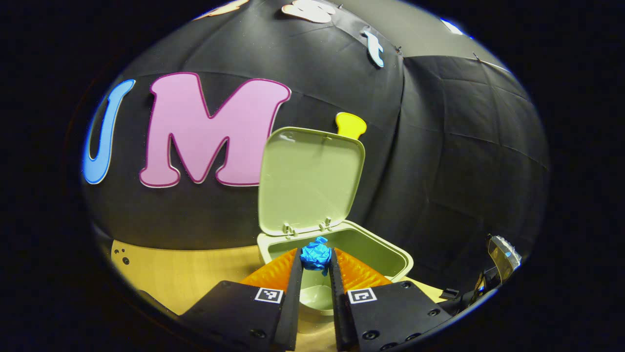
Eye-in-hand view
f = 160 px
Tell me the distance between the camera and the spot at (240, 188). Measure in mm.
362 mm
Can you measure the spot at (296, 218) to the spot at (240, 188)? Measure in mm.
189 mm
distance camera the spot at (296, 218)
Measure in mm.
264 mm
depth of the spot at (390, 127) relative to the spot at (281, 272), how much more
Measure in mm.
461 mm
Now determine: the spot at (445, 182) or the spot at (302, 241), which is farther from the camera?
The spot at (445, 182)
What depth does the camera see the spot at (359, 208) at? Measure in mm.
609 mm
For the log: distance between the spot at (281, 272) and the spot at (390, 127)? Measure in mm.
653 mm
